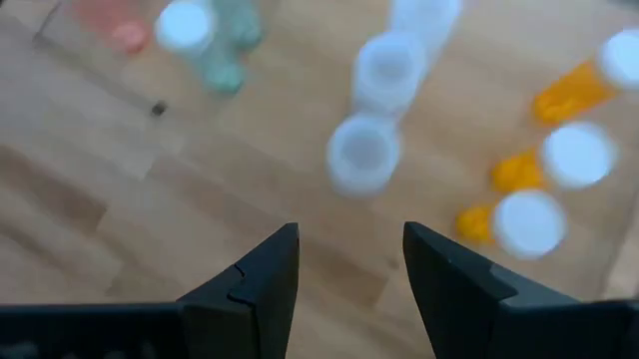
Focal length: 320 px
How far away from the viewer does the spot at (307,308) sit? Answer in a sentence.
The spot at (307,308) sits 0.329 metres from the camera.
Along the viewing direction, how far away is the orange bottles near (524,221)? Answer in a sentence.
Along the camera's viewing axis, the orange bottles near (524,221) is 0.127 metres out.
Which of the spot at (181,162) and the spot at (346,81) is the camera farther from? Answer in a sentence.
Between the spot at (346,81) and the spot at (181,162), the one that lies farther from the camera is the spot at (181,162).
